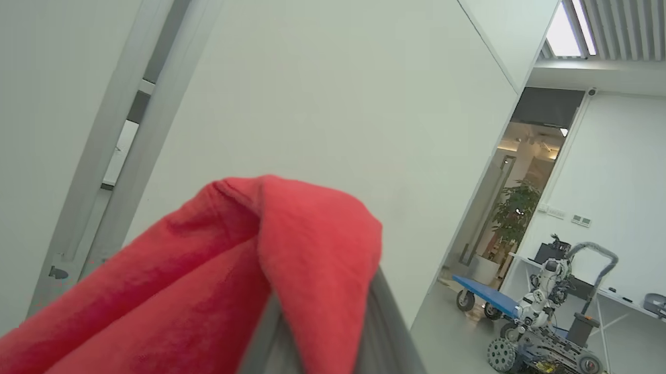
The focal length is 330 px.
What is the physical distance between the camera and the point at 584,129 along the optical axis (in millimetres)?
2392

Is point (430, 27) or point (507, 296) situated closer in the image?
point (430, 27)

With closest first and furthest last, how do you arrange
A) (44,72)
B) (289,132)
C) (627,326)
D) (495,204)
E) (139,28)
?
1. (44,72)
2. (139,28)
3. (289,132)
4. (627,326)
5. (495,204)

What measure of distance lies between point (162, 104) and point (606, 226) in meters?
2.757

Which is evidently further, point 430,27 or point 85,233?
point 430,27

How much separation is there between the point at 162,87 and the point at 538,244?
8.843 ft

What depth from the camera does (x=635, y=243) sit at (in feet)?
6.916

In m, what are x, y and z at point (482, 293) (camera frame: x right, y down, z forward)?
(1.011, 0.725, 2.255)

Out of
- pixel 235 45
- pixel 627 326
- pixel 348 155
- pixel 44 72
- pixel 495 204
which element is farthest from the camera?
pixel 495 204

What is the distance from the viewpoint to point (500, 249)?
11.060ft

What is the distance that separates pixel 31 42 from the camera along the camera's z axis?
0.309m

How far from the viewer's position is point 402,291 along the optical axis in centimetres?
90.9

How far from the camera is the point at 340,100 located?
564 millimetres

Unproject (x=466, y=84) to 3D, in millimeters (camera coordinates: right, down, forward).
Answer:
(326, -251, 803)

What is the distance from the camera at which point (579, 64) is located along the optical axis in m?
2.488

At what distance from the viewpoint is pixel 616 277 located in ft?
6.982

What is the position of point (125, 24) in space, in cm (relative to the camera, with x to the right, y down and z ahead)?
(-23.8, -18.7, 35.5)

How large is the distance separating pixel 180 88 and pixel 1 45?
0.582 ft

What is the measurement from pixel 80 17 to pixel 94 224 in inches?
9.76

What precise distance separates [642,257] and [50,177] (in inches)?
113.97

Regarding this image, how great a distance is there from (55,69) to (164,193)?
19.0cm

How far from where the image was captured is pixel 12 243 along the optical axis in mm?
353

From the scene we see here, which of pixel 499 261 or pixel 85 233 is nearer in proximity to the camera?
pixel 85 233
